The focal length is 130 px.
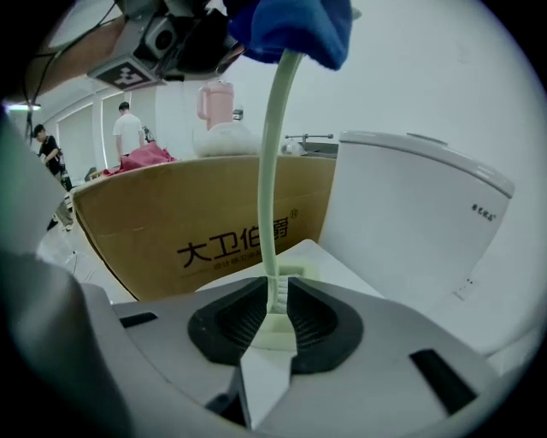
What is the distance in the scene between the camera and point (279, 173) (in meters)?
0.350

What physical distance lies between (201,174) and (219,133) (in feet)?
0.425

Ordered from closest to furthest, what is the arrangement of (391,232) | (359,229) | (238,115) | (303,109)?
(391,232) → (359,229) → (303,109) → (238,115)

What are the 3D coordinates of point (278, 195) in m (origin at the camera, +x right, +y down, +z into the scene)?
(0.007, -0.060, 0.383)

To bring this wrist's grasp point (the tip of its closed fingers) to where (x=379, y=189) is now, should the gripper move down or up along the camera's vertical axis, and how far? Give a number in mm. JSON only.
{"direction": "up", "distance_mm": 106}

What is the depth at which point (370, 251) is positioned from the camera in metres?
0.253

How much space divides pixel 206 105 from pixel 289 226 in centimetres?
50.7

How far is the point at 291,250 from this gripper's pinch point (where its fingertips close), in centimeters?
24.8

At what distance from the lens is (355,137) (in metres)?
0.229

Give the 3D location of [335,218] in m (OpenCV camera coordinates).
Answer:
(0.162, 0.008, 0.331)

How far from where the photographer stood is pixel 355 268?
291mm

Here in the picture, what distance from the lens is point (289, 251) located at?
13.33 inches

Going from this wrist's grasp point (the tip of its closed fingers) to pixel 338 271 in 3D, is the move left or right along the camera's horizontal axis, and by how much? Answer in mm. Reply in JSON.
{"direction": "right", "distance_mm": 155}

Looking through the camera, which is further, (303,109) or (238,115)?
(238,115)

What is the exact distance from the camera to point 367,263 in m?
0.262

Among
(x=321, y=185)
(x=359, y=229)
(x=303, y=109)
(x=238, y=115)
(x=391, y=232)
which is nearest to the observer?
(x=391, y=232)

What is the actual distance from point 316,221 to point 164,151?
0.666 m

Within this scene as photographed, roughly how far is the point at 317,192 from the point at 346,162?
0.197 meters

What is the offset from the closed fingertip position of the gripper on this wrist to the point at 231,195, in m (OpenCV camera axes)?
(-0.105, -0.103, 0.205)

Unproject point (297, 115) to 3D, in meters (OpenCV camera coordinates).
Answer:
(0.124, -0.562, 0.616)

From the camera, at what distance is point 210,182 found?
0.275m

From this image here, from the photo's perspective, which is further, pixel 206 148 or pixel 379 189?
pixel 206 148

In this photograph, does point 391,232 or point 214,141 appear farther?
point 214,141

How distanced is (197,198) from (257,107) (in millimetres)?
1166

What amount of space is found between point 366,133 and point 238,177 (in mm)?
304

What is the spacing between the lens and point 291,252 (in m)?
0.337

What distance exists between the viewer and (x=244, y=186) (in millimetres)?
318
